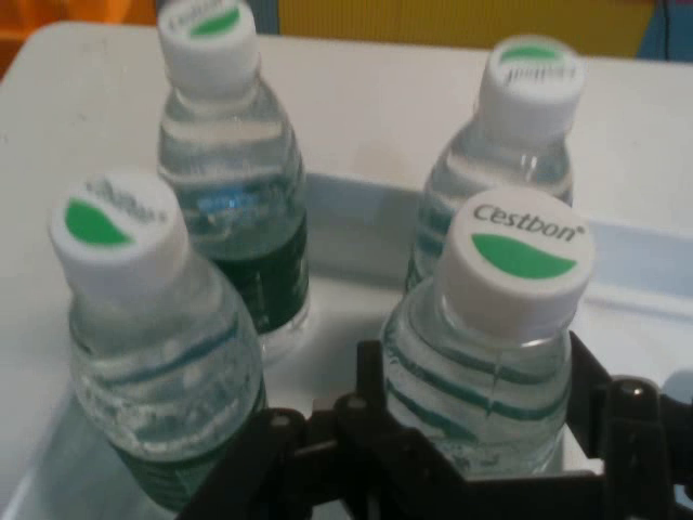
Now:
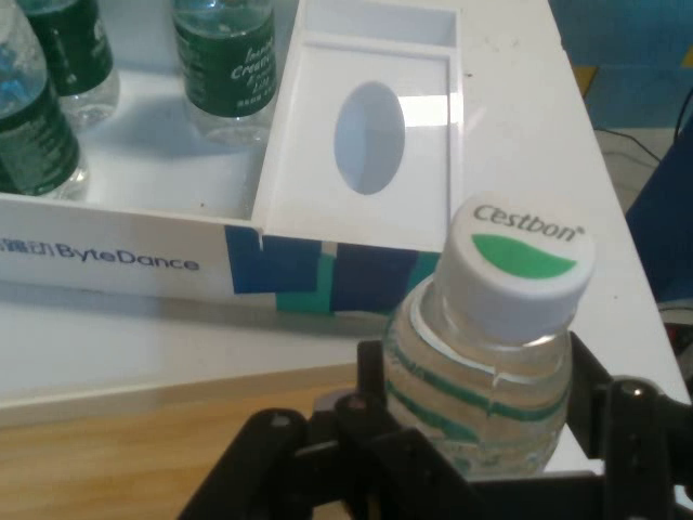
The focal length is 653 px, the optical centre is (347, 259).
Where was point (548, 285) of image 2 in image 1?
moved
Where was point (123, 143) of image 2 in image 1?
[311, 387]
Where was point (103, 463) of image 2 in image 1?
out of view
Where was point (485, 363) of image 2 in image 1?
moved
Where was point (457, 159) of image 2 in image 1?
out of view
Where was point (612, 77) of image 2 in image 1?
out of view
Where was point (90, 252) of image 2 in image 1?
out of view
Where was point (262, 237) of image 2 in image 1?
out of view
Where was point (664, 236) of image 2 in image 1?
out of view
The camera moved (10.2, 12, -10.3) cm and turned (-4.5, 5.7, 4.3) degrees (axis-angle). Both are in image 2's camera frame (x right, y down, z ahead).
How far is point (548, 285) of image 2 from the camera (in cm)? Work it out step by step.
Match in image 1: it moved, so can't triangulate
Depth ≈ 14.4 cm
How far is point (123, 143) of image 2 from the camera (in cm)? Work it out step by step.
Match in image 1: (311, 387)
Lens distortion: small
Corrected for the turn = (311, 387) rotated by (4.5, -5.7, -4.3) degrees = (254, 340)
Parallax in y = 340 - 143 = 197 px
Pixels from centre = 340 - 259 = 81 px
Depth = (focal length · move down - pixels from centre · move ahead) / parallax = (653 · 12 - 81 · (-10.3)) / 197 = (7836 - (-834.3)) / 197 = 8670.3 / 197 = 44.0 cm
